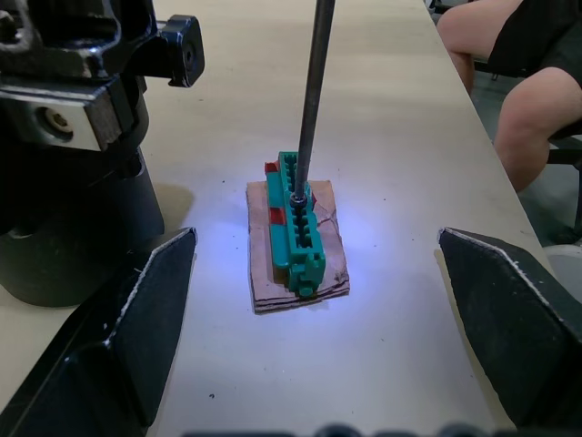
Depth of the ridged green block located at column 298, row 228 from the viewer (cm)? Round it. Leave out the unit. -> 10
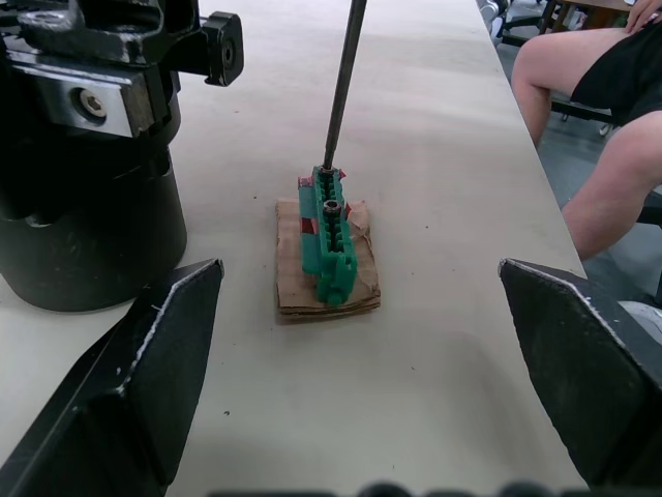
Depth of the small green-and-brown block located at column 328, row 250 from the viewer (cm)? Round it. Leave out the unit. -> 10
